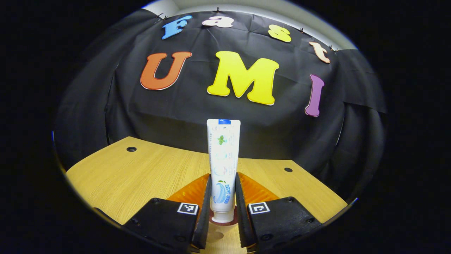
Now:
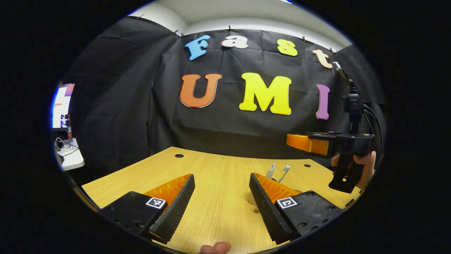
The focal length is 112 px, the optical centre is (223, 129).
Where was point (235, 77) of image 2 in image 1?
[207, 55]
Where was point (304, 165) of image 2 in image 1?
[284, 169]
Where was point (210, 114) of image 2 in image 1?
[171, 98]
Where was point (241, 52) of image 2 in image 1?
[223, 31]
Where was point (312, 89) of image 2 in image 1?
[303, 79]
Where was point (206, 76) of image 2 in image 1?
[174, 54]
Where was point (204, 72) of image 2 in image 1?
[173, 50]
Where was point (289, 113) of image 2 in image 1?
[271, 103]
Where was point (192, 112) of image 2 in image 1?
[150, 96]
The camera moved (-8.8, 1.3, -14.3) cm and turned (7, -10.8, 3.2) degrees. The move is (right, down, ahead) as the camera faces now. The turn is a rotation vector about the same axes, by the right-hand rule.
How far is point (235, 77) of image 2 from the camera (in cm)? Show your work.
Match in image 1: (207, 55)
Lens distortion: too large to triangulate
Estimated depth ≈ 67.3 cm
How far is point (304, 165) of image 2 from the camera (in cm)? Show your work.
Match in image 1: (284, 169)
Lens distortion: too large to triangulate
Estimated depth ≈ 51.6 cm
